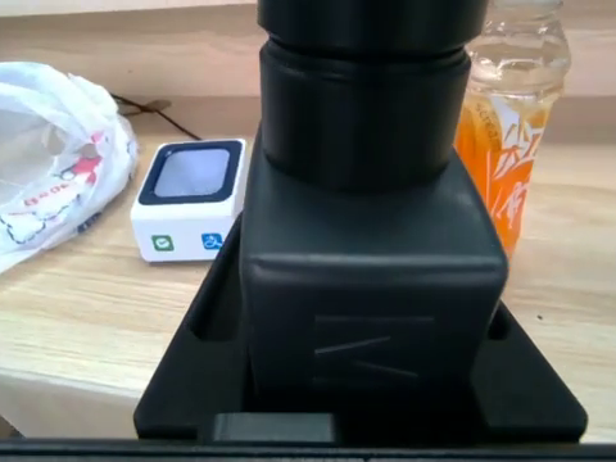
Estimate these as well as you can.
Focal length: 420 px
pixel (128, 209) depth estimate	0.470 meters
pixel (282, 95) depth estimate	0.063 meters
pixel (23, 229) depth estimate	0.408 meters
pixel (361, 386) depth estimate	0.070 meters
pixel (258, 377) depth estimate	0.069 meters
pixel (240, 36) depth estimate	0.630 meters
